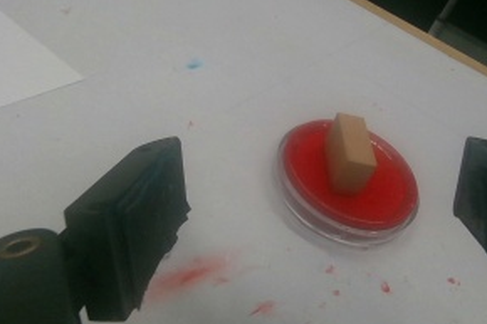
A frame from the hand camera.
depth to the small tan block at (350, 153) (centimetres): 17
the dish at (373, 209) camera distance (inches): 7
